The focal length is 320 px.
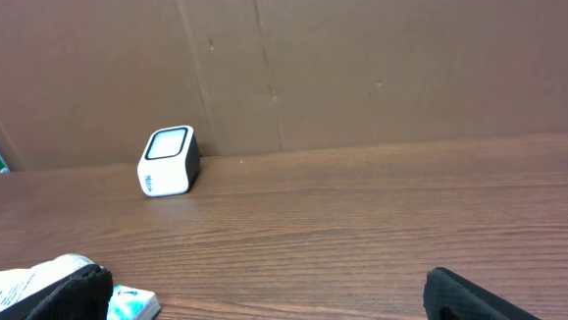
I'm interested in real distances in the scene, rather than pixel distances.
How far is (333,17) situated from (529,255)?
0.429 m

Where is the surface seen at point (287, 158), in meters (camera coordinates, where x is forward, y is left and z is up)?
(0.621, -0.007, 0.003)

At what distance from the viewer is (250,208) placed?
478 millimetres

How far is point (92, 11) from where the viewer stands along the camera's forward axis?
2.031ft

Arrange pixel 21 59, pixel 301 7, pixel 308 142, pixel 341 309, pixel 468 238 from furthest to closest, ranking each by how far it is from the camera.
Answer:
1. pixel 21 59
2. pixel 308 142
3. pixel 301 7
4. pixel 468 238
5. pixel 341 309

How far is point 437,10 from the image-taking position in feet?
1.650

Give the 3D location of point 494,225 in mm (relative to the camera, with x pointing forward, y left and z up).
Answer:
(364, -239, -74)

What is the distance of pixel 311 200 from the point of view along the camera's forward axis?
0.472 meters

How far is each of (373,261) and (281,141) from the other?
1.176ft

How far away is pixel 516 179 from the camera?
0.439m

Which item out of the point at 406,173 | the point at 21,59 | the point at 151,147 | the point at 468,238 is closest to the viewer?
the point at 468,238

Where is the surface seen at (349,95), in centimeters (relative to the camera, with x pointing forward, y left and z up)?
(58.7, -12.0, 11.7)

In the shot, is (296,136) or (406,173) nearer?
(406,173)

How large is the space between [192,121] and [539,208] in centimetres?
59.6

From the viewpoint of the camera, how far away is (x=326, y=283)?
327 mm

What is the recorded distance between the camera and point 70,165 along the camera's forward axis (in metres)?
0.829

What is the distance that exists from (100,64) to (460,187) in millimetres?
717

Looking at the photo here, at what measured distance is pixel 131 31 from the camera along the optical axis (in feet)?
2.035

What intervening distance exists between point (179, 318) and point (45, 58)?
2.277 feet

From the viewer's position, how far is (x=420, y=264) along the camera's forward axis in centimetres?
33.0

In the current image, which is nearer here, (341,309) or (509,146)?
(341,309)

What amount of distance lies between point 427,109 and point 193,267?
1.526 feet

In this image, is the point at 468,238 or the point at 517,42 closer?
the point at 468,238
